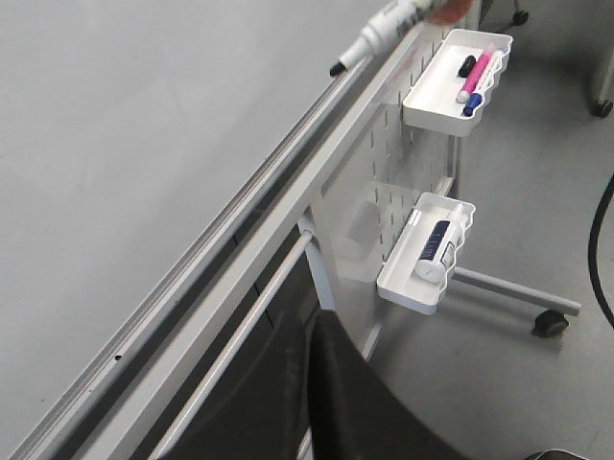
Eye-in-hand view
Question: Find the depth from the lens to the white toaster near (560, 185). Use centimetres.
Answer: I don't see a white toaster.

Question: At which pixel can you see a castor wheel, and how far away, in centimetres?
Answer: (549, 324), 103.1 centimetres

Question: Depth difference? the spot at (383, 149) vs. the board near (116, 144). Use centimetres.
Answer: About 34.1 centimetres.

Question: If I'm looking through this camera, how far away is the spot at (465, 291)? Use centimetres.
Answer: About 116.0 centimetres.

